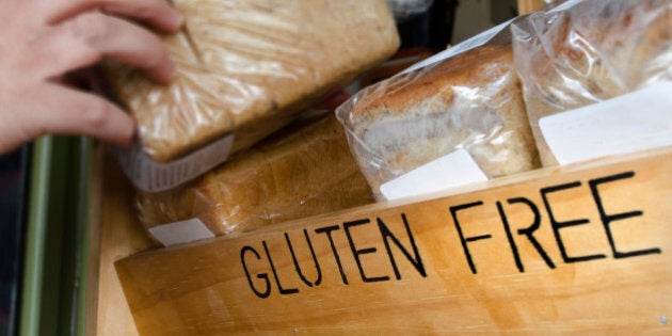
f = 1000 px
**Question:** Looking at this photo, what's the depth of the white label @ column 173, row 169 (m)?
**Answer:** 0.624 meters

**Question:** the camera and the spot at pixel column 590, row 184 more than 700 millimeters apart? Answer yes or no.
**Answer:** No

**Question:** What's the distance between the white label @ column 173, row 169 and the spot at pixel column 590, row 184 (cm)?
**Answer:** 25.5 centimeters

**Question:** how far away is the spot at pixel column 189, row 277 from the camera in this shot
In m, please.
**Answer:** 0.758 meters

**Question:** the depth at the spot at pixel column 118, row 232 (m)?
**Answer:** 0.850 meters

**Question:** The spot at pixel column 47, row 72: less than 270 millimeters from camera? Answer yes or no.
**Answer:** No

